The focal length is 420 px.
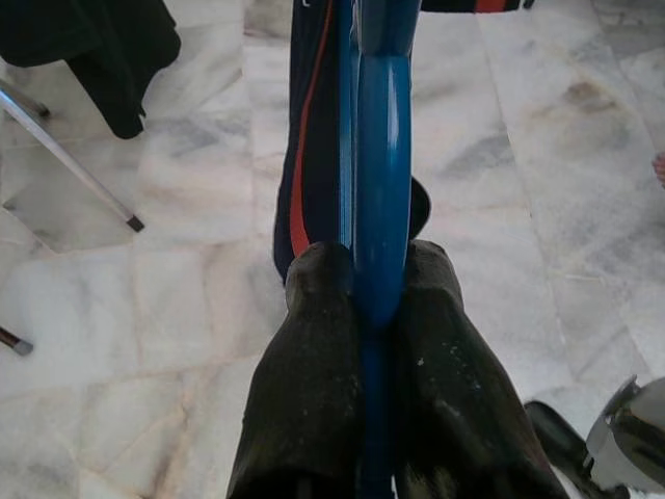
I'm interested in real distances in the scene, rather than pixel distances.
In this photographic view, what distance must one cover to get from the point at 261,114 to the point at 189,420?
663 mm

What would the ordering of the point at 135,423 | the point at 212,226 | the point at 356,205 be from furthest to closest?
the point at 212,226 → the point at 135,423 → the point at 356,205

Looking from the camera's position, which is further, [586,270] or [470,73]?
[470,73]

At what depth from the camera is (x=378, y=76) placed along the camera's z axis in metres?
0.068

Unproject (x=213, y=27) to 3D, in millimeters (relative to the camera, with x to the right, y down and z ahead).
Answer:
(-309, -584, 1060)

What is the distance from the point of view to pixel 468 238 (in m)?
0.847

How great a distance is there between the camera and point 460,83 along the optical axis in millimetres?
992

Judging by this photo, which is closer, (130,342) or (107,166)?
(130,342)

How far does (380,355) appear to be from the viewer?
0.071 metres

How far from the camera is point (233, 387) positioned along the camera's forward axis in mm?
768

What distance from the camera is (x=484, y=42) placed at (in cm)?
103.5

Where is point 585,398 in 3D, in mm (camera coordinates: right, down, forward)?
(431, 246, 711)

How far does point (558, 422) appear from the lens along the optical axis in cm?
67.7

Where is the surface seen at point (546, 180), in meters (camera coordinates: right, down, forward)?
(0.452, -0.158, 0.883)

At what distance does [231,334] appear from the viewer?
0.789 metres

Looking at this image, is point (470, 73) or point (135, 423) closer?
point (135, 423)

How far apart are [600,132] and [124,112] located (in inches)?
39.26

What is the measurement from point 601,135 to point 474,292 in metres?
0.478

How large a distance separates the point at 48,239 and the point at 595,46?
1349 mm

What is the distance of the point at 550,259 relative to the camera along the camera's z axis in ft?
2.660

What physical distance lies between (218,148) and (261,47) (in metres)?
0.307

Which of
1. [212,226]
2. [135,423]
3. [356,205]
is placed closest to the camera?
[356,205]

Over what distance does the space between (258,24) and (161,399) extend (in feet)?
3.005
